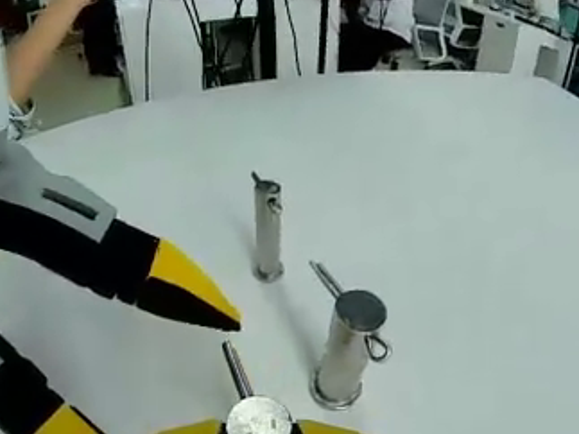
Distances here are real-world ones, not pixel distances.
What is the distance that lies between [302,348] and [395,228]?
123 millimetres

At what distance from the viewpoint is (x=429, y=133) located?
0.406m

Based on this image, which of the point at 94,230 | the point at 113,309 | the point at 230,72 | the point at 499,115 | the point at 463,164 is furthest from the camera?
the point at 230,72

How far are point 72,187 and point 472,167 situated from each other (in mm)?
353

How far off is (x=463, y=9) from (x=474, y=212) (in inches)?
138.00

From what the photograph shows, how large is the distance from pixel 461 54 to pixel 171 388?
359.6 centimetres

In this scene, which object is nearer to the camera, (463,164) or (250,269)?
(250,269)

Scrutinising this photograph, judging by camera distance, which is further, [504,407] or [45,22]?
[45,22]

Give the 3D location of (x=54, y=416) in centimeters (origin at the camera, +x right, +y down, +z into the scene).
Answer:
(-6.9, 5.9, 8.5)

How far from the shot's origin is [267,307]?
21.0 centimetres

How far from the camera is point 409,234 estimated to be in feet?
0.876

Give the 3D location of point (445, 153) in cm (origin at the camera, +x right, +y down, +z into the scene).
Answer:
(16.4, -6.9, 37.1)

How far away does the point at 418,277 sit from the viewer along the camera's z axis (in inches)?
9.22

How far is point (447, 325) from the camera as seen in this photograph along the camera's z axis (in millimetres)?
204

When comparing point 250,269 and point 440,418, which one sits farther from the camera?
point 250,269

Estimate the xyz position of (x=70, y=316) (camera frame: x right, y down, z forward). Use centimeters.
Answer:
(-13.0, 5.8, 19.3)

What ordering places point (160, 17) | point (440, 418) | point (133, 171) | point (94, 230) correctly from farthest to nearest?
point (160, 17) → point (133, 171) → point (440, 418) → point (94, 230)

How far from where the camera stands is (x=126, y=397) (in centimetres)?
15.9

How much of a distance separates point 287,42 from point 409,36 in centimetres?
78.9

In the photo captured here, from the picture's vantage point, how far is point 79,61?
11.051 feet

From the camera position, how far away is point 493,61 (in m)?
2.699

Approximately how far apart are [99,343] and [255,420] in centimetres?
12.4

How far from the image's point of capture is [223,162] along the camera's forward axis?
1.093 feet
